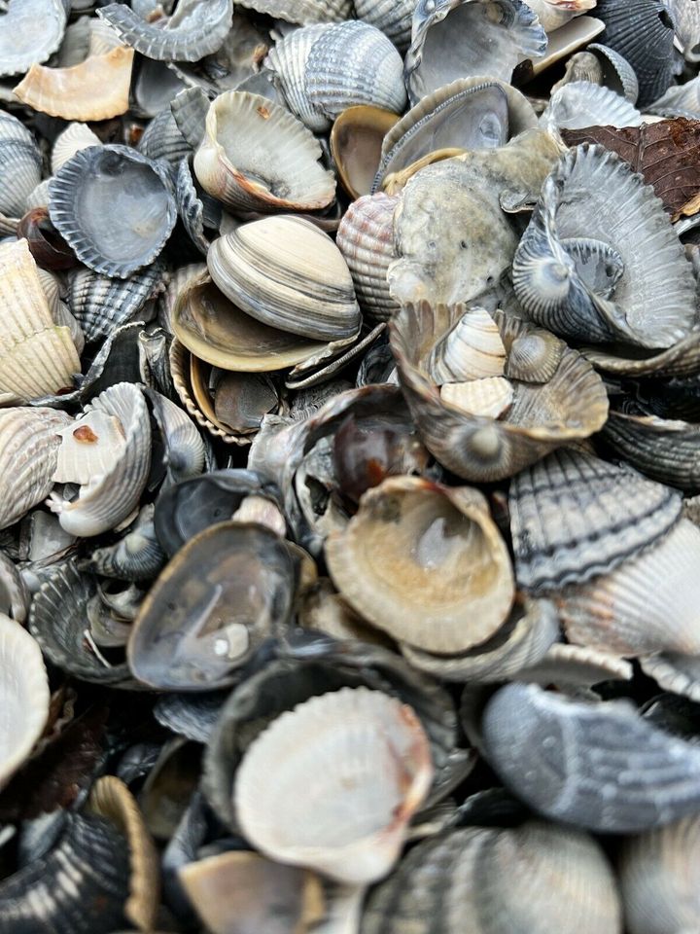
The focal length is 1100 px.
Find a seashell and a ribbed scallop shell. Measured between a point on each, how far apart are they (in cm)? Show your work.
Seashell: pixel (525, 415), depth: about 18.4 cm
Ribbed scallop shell: pixel (335, 783), depth: about 15.2 cm
Gap across the image: about 6.1 cm
Depth gap = 18.4 - 15.2 = 3.2 cm
Total distance = sqrt(gap across the image^2 + depth gap^2) = sqrt(6.1^2 + 3.2^2) = 6.9 cm
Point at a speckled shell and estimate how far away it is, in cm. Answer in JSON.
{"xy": [582, 519], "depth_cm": 16.9}
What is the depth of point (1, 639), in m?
0.17
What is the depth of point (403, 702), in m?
0.16
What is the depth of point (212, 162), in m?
0.21
